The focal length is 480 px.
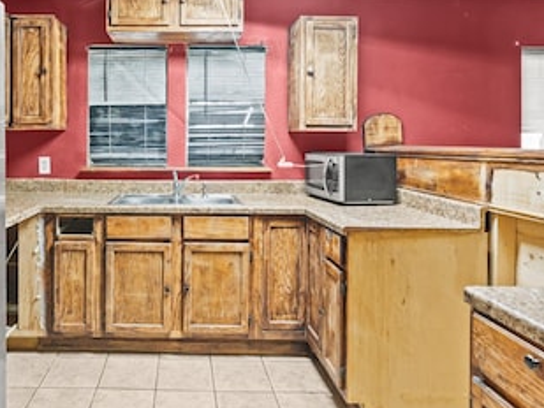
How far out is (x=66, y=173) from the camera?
11.4ft

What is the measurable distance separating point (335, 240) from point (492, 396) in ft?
4.46

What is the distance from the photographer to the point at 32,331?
2.84 m

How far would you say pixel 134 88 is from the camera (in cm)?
349

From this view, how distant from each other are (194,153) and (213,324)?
1289 millimetres

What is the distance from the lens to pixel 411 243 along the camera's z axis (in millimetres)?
2408

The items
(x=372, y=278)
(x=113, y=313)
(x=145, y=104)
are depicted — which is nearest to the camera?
(x=372, y=278)

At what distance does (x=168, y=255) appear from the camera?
296 cm

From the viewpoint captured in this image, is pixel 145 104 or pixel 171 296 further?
pixel 145 104

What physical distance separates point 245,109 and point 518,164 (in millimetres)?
1954

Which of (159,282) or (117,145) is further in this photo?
(117,145)

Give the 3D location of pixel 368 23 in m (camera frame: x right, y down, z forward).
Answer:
(0.73, -1.41, 3.74)

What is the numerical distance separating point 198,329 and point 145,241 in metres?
0.63

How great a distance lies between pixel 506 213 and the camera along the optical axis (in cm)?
230

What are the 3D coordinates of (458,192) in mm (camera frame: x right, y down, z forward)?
(922, -79, 2653)

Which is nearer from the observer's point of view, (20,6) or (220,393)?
(220,393)

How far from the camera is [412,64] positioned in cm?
385

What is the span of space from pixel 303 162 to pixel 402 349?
5.51 feet

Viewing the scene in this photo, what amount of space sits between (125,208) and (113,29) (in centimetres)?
123

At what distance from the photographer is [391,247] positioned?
240 cm

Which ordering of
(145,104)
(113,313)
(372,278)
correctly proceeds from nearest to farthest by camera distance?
1. (372,278)
2. (113,313)
3. (145,104)

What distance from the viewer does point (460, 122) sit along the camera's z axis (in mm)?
3984

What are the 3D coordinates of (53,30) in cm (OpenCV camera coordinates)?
(-154, -122, 305)
